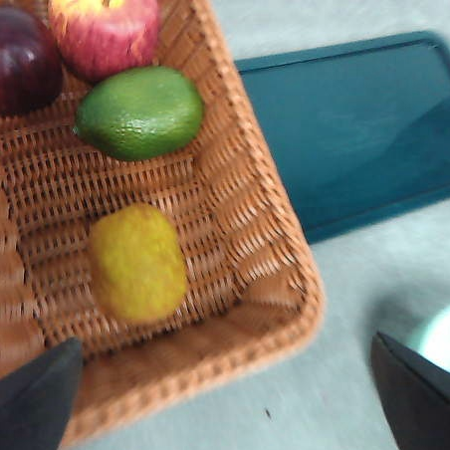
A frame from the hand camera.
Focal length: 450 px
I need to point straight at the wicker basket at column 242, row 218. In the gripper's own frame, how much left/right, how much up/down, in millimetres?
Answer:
Right by 8 mm, then down by 22 mm
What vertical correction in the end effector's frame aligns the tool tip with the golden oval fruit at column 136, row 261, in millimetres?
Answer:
Down by 29 mm
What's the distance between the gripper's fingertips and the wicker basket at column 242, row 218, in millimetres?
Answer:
185 mm
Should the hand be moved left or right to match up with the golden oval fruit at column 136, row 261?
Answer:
Left
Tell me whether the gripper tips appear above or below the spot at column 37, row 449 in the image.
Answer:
Above
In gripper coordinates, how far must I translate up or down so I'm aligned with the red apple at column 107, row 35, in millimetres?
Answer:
Up by 90 mm
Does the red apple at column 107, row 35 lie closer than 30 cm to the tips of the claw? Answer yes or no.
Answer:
Yes
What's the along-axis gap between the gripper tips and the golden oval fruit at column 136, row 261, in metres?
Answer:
0.126 m
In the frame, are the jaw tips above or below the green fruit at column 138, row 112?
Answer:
Below
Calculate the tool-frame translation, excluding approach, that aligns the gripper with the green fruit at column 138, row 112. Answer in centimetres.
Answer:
Left by 5.6 cm, then up by 4.7 cm
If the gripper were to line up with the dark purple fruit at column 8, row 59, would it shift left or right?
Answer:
Left
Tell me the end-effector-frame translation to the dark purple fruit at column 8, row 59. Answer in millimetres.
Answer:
Left by 127 mm, then up by 77 mm, then forward by 175 mm
